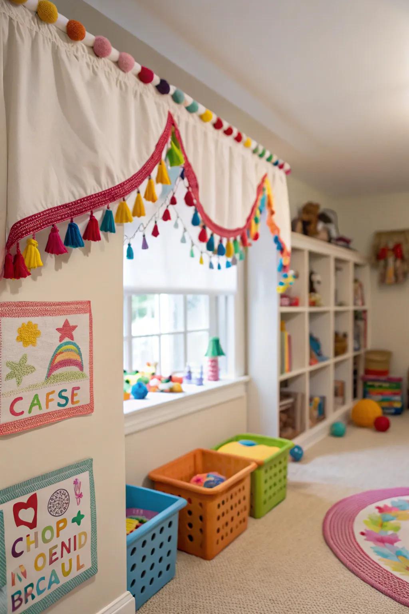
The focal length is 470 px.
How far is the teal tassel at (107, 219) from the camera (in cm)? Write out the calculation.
Opposite edges: (107, 207), (107, 233)
True size ≈ 8.0 cm
Size in pixels = 233 - 207 = 26 px
Distance from the camera = focal length * true size / size in pixels = 470 * 8.0 / 26 = 144.6 cm
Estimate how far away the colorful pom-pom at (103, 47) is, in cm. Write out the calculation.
Opposite edges: (101, 36), (101, 58)
True size ≈ 6.9 cm
Size in pixels = 58 - 36 = 22 px
Distance from the camera = focal length * true size / size in pixels = 470 * 6.9 / 22 = 147.4 cm
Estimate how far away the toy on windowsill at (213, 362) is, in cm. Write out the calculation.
Opposite edges: (218, 337), (208, 381)
True size ≈ 27.3 cm
Size in pixels = sqrt((218 - 208)^2 + (381 - 337)^2) = 45 px
Distance from the camera = focal length * true size / size in pixels = 470 * 27.3 / 45 = 285.1 cm
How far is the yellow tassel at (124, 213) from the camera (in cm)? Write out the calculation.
Opposite edges: (123, 199), (123, 224)
True size ≈ 8.2 cm
Size in pixels = 224 - 199 = 25 px
Distance from the camera = focal length * true size / size in pixels = 470 * 8.2 / 25 = 154.2 cm
